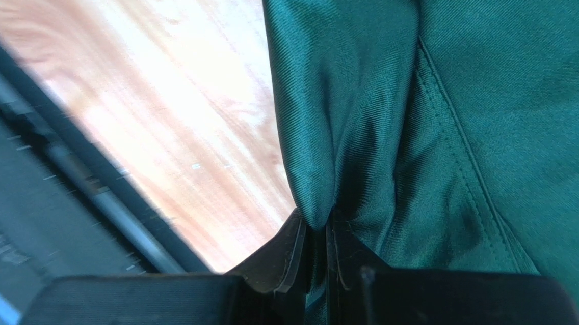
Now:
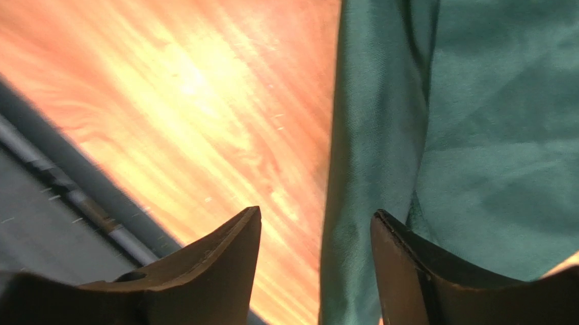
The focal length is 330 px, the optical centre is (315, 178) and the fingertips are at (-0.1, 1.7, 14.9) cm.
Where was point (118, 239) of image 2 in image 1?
[99, 204]
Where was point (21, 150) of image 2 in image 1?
out of view
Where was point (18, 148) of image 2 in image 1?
out of view
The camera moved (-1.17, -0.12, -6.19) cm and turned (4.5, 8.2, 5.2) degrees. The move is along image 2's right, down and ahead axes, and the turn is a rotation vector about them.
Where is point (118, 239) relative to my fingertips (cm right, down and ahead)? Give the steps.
Match in image 1: (99, 204)
Lens distortion: small
Without the rotation = (99, 204) rotated by (-4.5, -8.2, -5.2) degrees = (26, 259)
Parallax in x = 26 − 118 = -92 px
Pixels from centre = 26 − 315 = -289 px
Depth = (focal length × move right − pixels from centre × move ahead) ÷ parallax = (330 × (-1.17) − (-289) × (-6.19)) ÷ (-92) = (-386.1 − 1788.91) ÷ (-92) = -2175.01 ÷ (-92) = 23.6 cm
Right of the camera ≈ -14.2 cm
Down from the camera ≈ 4.4 cm
From the fingertips = (right, down, depth) − fingertips = (-14.2, 4.4, 23.6) − (-0.1, 1.7, 14.9) = (-14.1, 2.7, 8.7) cm
Is that point where the fingertips would close? no
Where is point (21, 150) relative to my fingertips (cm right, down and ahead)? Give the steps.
Match in image 1: out of view, so can't triangulate
Estimated depth ≈ 21.4 cm
Right of the camera ≈ -19.4 cm
Down from the camera ≈ -1.8 cm
From the fingertips = (right, down, depth) − fingertips = (-19.4, -1.8, 21.4) − (-0.1, 1.7, 14.9) = (-19.3, -3.5, 6.5) cm
Is that point where the fingertips would close? no
